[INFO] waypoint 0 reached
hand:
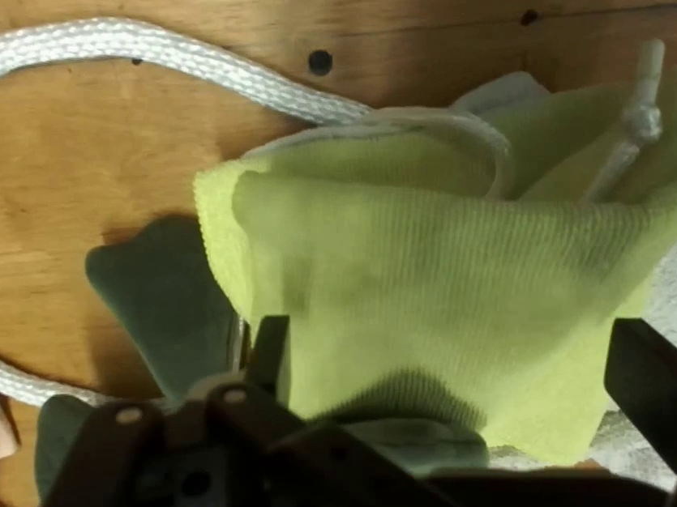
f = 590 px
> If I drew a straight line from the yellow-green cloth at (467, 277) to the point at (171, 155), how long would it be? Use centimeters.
Around 14.5 cm
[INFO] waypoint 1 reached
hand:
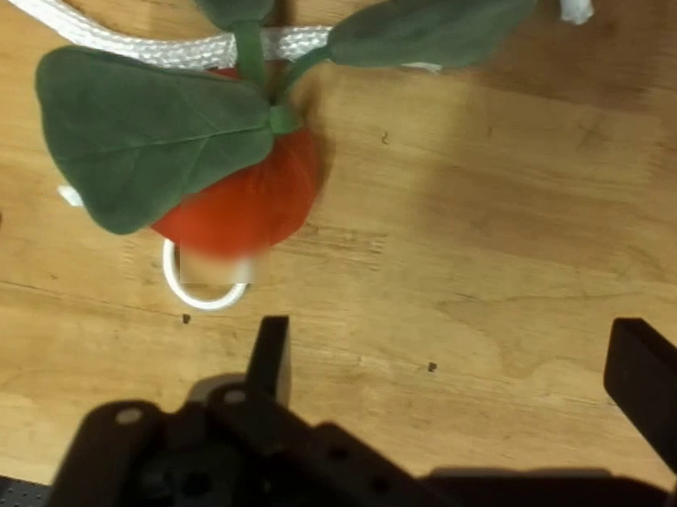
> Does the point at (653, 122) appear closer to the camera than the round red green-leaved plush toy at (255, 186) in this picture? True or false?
False
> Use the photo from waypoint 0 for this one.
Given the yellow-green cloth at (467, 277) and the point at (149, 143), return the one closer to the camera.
The yellow-green cloth at (467, 277)
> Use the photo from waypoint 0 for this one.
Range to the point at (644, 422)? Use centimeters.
Around 14.1 cm
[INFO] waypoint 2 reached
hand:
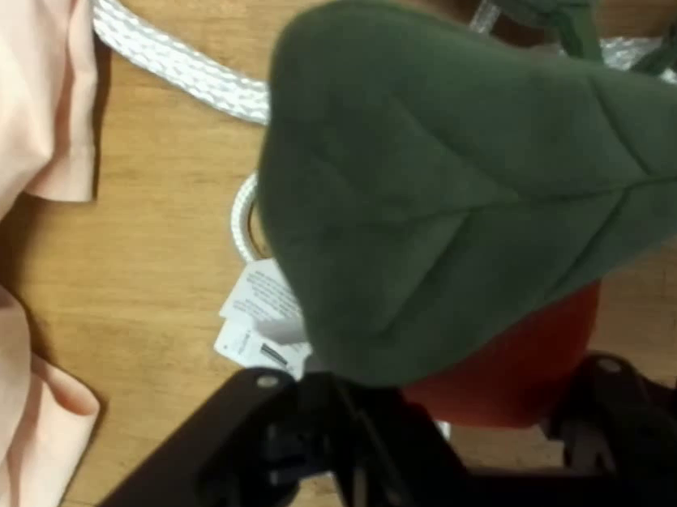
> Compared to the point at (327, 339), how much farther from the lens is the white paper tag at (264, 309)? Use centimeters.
Around 9.4 cm
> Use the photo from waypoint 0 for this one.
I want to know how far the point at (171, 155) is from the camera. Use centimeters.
Around 24.9 cm
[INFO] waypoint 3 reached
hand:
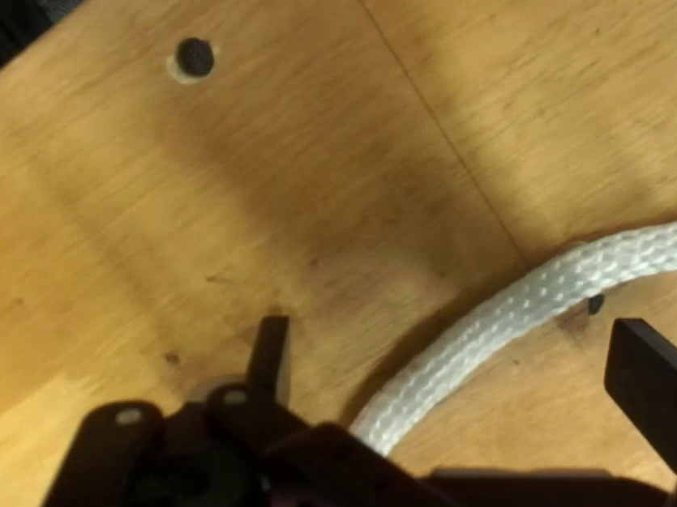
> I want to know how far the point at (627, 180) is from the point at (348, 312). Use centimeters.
Around 8.6 cm
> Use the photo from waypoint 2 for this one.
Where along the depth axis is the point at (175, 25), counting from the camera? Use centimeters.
Around 19.4 cm
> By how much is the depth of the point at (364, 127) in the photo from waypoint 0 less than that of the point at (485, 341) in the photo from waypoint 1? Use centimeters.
9.4 cm
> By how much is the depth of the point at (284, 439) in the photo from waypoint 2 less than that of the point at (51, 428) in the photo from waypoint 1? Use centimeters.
26.8 cm
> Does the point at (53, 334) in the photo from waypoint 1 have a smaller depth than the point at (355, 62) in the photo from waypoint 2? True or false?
False
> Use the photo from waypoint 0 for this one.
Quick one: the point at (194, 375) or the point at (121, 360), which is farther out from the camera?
The point at (121, 360)
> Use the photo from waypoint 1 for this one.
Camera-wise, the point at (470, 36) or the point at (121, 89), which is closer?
The point at (121, 89)
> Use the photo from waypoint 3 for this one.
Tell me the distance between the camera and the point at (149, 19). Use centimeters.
Around 13.9 cm
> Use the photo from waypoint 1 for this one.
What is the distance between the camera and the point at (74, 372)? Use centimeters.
Around 36.3 cm
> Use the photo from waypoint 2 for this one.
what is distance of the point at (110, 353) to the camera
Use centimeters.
Around 21.7 cm
